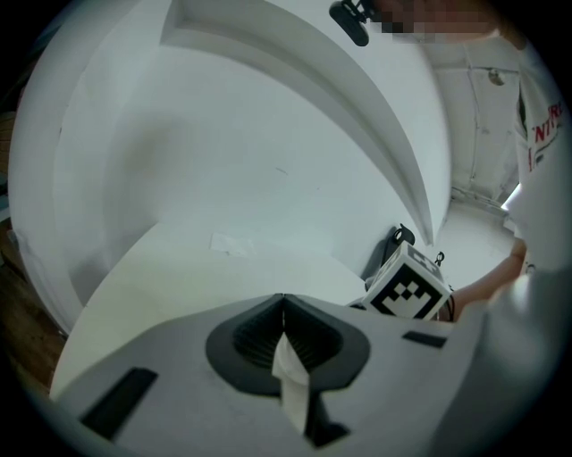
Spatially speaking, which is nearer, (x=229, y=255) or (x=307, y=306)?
(x=307, y=306)

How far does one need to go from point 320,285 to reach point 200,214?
0.439 m

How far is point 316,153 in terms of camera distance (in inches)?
18.33

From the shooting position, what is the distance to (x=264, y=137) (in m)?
0.372

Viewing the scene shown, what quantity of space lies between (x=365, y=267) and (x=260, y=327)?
1177 millimetres

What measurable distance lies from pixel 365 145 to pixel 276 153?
482 millimetres

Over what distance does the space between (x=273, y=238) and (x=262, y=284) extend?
9.22 inches

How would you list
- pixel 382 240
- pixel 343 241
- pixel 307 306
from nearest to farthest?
1. pixel 307 306
2. pixel 343 241
3. pixel 382 240

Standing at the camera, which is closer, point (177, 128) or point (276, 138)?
point (177, 128)

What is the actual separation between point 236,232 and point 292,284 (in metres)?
0.254

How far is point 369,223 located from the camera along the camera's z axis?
790 mm

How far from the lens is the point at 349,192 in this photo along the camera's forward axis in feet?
2.004

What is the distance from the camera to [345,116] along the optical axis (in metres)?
0.450

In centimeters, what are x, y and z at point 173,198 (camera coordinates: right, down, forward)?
(-33.0, -8.9, 32.4)

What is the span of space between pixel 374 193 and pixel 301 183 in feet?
1.678

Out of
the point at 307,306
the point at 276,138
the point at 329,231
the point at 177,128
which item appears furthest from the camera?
the point at 329,231

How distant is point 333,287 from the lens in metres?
0.421

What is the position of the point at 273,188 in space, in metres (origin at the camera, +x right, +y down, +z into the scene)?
(-0.045, -0.137, 0.448)

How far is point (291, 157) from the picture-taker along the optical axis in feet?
1.421

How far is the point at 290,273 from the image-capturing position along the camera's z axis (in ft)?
1.305

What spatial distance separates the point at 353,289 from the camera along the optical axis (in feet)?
1.501

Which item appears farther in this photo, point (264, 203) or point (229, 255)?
point (264, 203)

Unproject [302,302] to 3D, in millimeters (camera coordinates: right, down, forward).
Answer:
(12, 53, 90)
